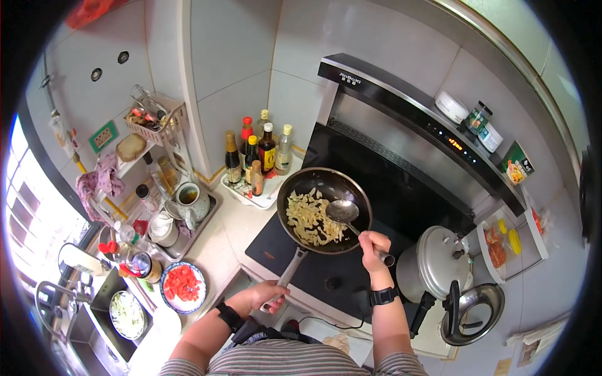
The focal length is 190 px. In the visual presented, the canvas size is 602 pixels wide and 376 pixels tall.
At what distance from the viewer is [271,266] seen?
24.98 inches

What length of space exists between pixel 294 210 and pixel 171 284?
0.52 meters

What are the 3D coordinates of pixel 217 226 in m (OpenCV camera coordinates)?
(-0.315, 0.121, 0.677)

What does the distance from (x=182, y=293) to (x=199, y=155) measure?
0.50 meters

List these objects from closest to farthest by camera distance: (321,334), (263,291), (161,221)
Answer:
1. (263,291)
2. (161,221)
3. (321,334)

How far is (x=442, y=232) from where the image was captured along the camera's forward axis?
519 mm

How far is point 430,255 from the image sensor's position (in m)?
0.46

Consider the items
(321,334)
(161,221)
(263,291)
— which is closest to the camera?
(263,291)

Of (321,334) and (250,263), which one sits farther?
(321,334)

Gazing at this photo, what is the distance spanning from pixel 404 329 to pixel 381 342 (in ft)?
0.20

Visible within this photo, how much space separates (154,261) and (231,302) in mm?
363

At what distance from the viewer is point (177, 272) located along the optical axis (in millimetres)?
525

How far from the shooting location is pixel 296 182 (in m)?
0.69

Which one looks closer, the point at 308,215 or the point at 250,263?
the point at 250,263

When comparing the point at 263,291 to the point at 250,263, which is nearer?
the point at 263,291

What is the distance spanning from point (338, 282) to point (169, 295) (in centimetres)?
59.2

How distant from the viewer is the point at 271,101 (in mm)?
811

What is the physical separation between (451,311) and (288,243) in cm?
62.3

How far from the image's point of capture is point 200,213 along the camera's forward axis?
2.030 feet

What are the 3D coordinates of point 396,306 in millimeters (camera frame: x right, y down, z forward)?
(208, 245, 331)

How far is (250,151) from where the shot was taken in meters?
0.69

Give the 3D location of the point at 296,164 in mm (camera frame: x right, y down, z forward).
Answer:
(-22, -142, 906)

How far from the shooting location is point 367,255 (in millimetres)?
349
